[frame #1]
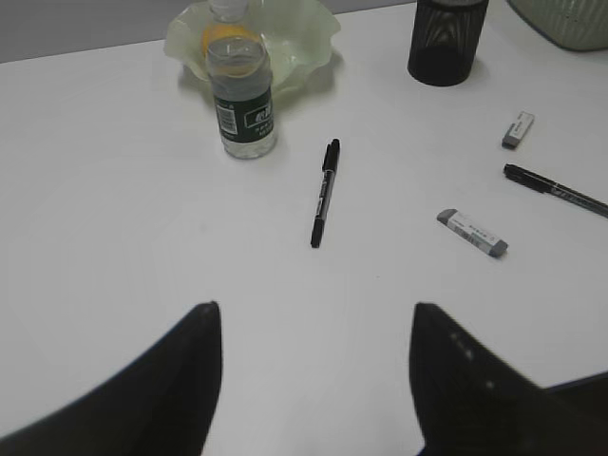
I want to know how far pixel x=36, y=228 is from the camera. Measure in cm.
45.1 centimeters
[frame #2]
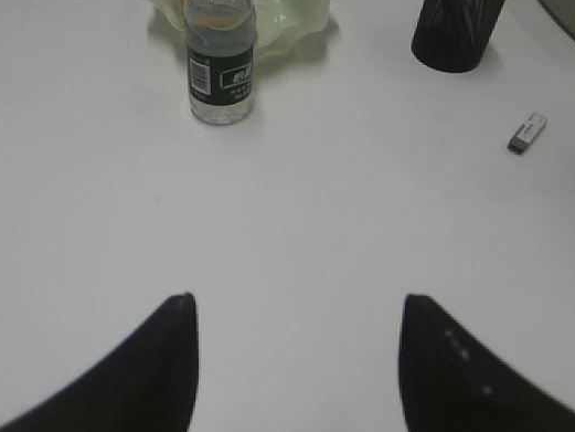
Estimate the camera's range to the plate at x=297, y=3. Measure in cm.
62.3 centimeters
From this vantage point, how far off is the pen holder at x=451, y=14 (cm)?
53.4 centimeters
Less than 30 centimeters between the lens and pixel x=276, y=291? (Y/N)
N
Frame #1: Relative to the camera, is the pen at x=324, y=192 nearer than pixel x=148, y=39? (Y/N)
Y
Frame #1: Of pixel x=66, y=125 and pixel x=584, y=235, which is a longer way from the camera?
pixel x=66, y=125
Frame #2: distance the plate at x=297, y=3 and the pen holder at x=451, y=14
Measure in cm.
18.2 centimeters
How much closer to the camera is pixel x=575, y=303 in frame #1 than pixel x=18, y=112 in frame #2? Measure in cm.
11.2 centimeters
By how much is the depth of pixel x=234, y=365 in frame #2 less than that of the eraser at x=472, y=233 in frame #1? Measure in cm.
5.6 centimeters
